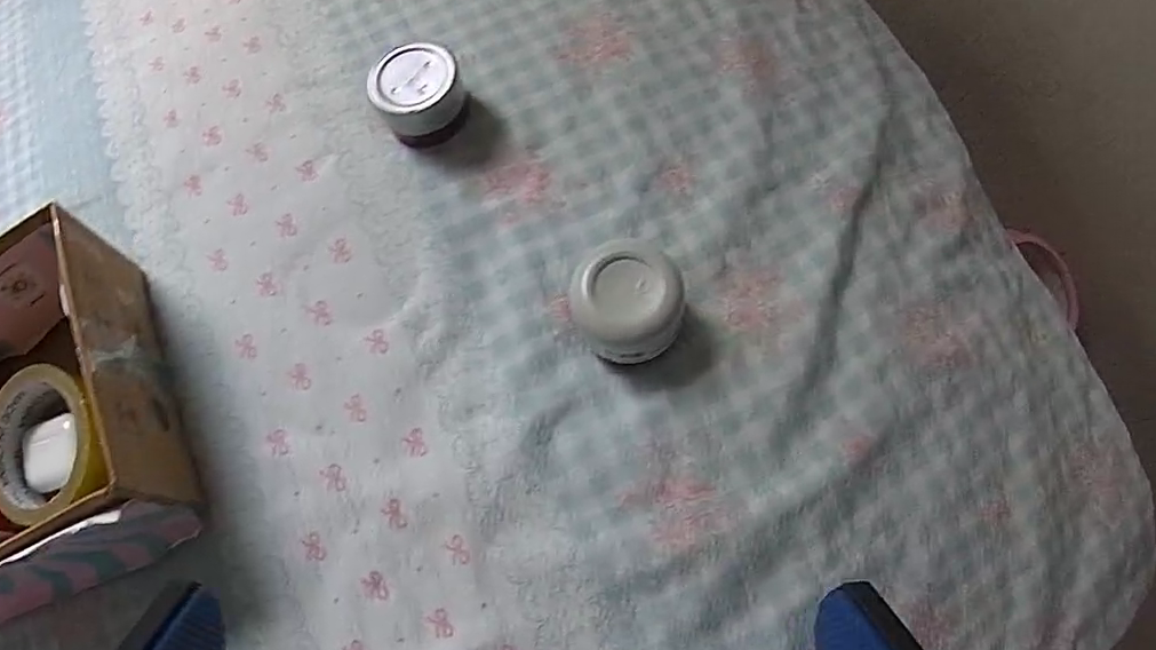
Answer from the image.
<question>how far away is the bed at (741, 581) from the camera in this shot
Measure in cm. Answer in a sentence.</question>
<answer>The bed at (741, 581) lies at roughly 32.0 cm from the camera.</answer>
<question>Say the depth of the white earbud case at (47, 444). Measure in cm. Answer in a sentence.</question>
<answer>Relative to the camera, the white earbud case at (47, 444) sits at a depth of 35.7 cm.</answer>
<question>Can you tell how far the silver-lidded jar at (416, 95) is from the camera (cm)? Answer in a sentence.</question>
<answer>The camera sees the silver-lidded jar at (416, 95) at a depth of 36.5 cm.</answer>
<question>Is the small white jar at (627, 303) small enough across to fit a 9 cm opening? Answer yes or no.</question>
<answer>Yes.</answer>
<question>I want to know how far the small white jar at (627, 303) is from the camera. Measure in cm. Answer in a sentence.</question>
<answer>The distance from the camera to the small white jar at (627, 303) comes out to 32.1 cm.</answer>
